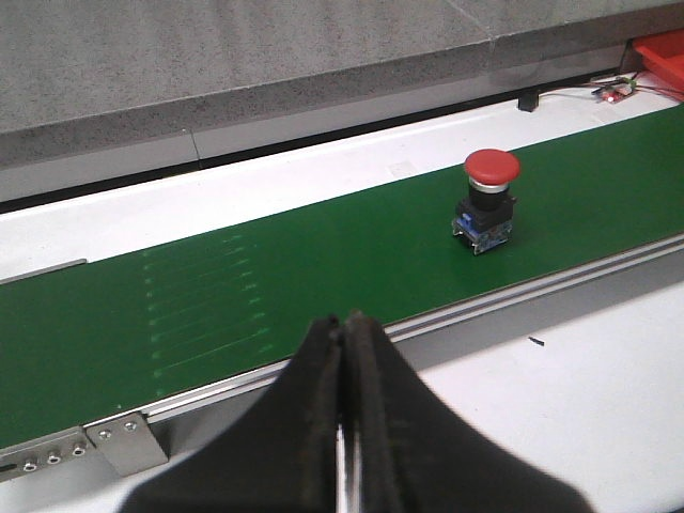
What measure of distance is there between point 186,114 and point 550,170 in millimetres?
379

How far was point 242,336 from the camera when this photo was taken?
1.198ft

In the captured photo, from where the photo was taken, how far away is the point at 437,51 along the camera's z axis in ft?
2.001

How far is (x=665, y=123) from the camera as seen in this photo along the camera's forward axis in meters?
0.509

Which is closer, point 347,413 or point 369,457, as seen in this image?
point 369,457

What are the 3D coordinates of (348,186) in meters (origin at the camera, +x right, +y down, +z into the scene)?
(0.007, -0.052, 0.591)

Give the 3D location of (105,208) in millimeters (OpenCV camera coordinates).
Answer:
(-264, -26, 586)

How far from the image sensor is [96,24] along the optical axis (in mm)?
733

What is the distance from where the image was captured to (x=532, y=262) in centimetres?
39.4

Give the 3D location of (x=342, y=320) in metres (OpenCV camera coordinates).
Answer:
(0.000, 0.061, 0.365)

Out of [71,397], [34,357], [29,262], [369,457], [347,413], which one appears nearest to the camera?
[369,457]

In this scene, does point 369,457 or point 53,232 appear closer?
point 369,457

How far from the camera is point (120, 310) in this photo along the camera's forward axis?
39.1 cm

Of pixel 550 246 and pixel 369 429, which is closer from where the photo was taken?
pixel 369 429

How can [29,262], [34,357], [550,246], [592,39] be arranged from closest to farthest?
[34,357] → [550,246] → [29,262] → [592,39]

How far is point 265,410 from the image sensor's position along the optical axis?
0.079 m

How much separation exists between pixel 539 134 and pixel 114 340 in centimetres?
51.9

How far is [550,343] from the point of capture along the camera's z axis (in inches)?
16.65

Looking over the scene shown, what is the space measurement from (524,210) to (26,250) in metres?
0.490

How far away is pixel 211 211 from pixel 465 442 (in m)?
0.530

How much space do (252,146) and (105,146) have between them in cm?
16.3

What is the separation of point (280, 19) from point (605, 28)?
0.415 metres

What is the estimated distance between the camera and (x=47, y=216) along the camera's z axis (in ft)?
1.911
